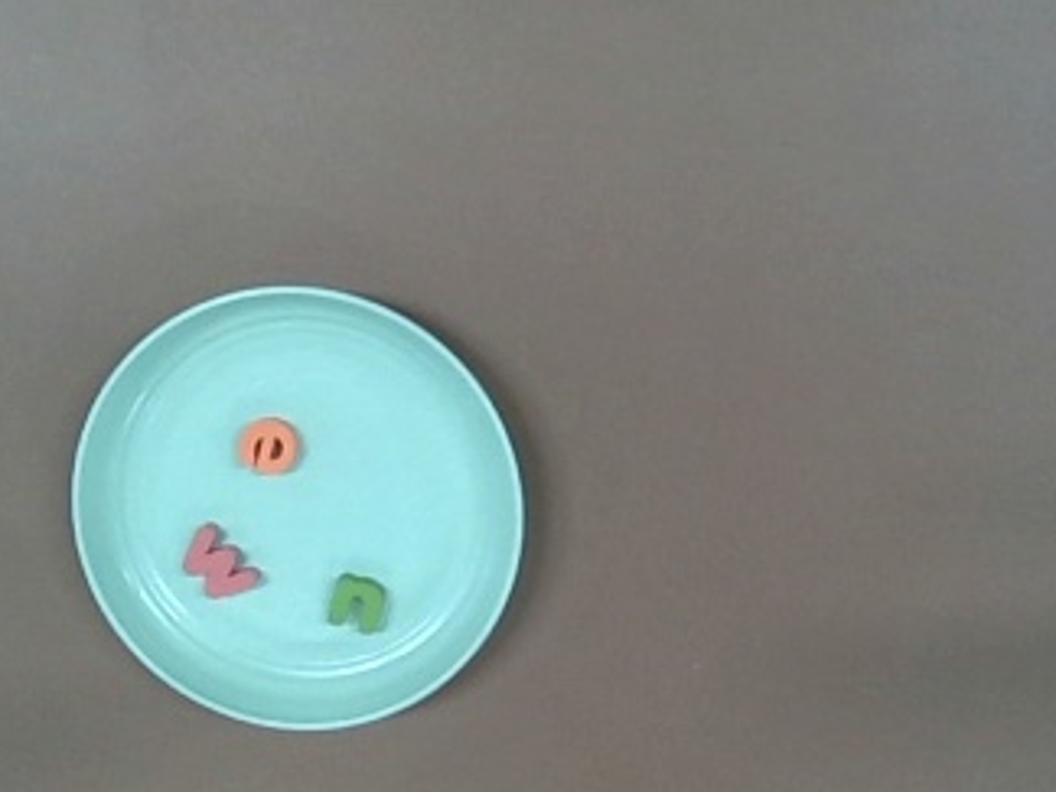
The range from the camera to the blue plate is 562 millimeters.
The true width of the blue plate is 197 millimeters.
